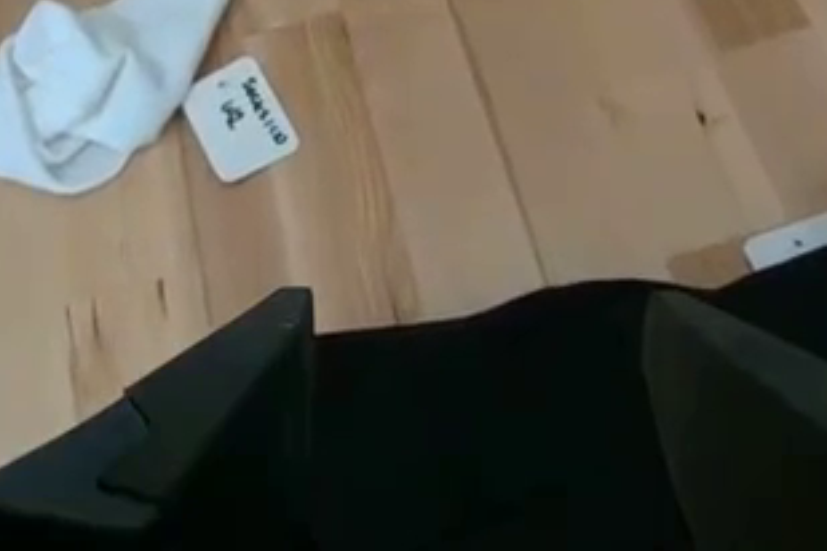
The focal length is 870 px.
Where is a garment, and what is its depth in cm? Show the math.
Pixel: (78, 89)
Edges: (55, 0), (170, 115)
Size in the image = sqrt((170 - 55)**2 + (115 - 0)**2) = 163 px
True size ~ 6.7 cm
Distance from the camera = focal length * true size / size in the image = 870 * 6.7 / 163 = 35.8 cm
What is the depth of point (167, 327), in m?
0.32
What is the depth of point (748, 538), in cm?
7.9
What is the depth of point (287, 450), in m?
0.09
